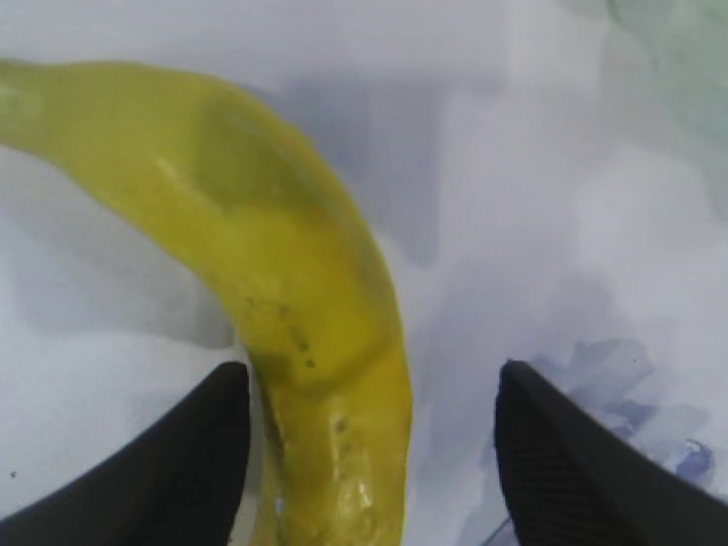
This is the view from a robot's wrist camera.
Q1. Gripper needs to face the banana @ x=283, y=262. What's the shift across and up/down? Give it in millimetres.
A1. left by 17 / up by 36

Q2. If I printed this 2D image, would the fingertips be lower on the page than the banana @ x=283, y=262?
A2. yes

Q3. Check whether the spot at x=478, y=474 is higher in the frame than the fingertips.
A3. no

